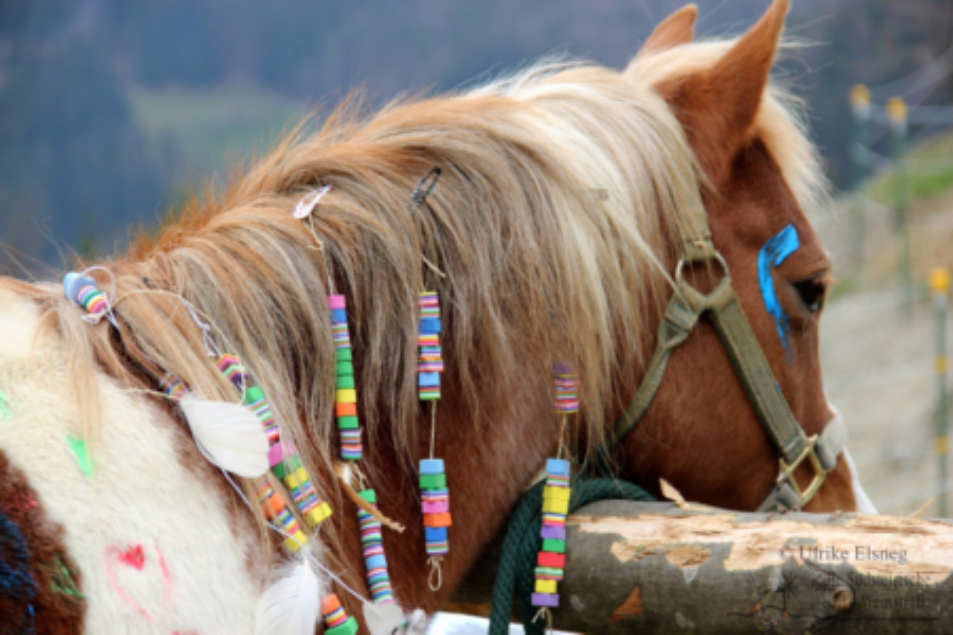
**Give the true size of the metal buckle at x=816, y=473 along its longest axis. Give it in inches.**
Approximately 3 in.

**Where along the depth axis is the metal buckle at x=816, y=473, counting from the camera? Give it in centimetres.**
Approximately 112 cm.

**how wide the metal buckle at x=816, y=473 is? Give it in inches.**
Approximately 2 in.

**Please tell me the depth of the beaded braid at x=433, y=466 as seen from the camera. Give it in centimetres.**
Approximately 83 cm.

